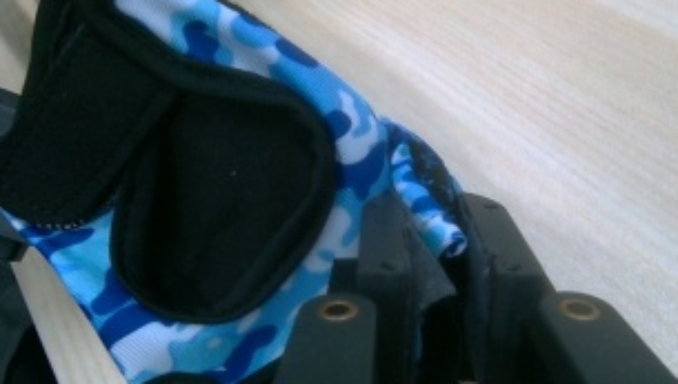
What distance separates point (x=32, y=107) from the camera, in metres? 0.091 m
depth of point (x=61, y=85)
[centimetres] 8.9 cm
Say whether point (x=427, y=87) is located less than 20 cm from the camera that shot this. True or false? True
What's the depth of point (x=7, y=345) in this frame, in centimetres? 27.4 cm
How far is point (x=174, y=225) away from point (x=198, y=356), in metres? 0.025 m
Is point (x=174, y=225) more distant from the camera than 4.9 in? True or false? False
